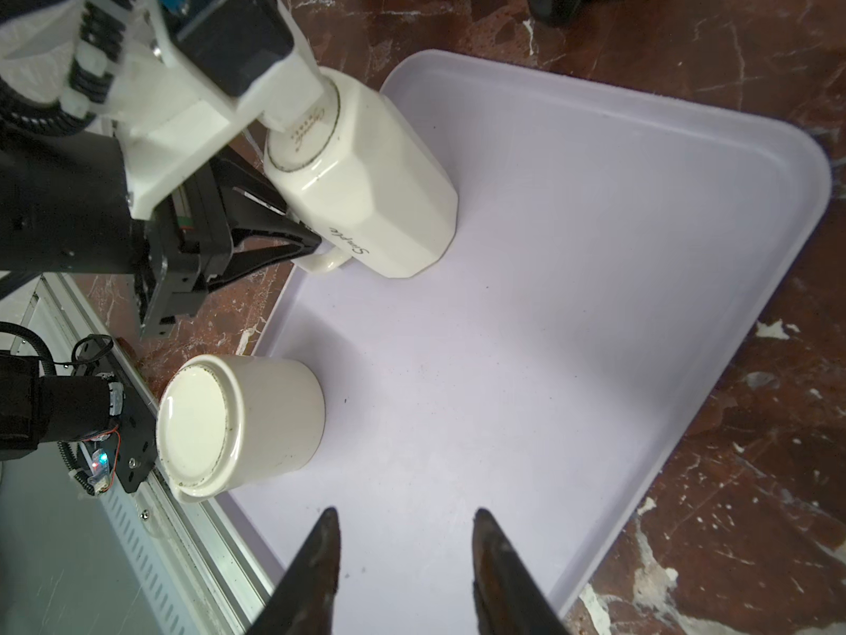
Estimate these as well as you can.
Estimate the vertical offset, in the tool frame, from the end-effector axis to the lavender tray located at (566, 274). Measure in mm. Positive means down.
-16

Does the cream faceted mug appear on the left or right relative to the tool tip?
left

What's the depth of the cream faceted mug in this frame, in mm?
178

Where does the lavender tray sit, left or right, with respect to the gripper?
right

